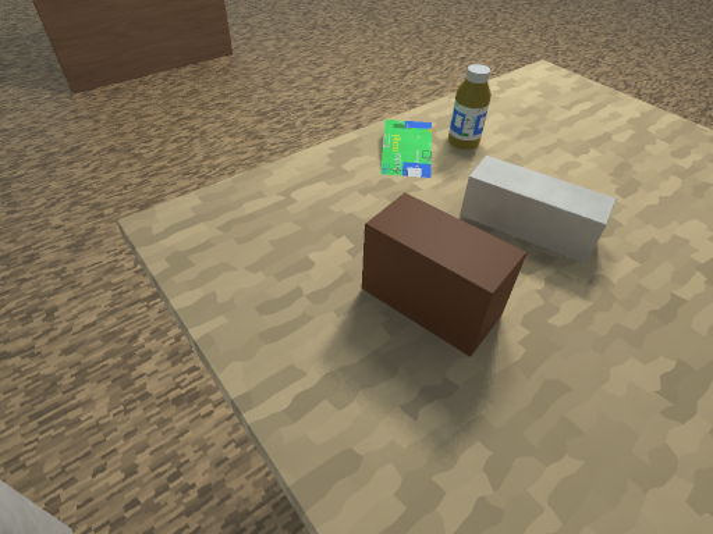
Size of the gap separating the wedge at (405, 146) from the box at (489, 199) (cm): 6.5 centimetres
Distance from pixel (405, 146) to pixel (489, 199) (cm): 17.6 centimetres
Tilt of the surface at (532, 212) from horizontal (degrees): 90°
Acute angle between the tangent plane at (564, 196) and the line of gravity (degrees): 90°
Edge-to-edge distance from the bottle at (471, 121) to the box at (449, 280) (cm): 25.3 centimetres
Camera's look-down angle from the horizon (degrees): 46°
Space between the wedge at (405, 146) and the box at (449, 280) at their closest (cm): 15.8 centimetres
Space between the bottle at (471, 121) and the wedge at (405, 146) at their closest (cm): 2.7 centimetres
